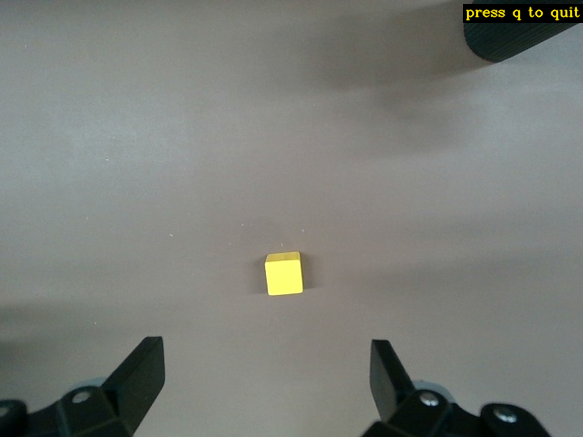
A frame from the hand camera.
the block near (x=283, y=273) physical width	5.3cm
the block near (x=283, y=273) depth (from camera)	49.2cm
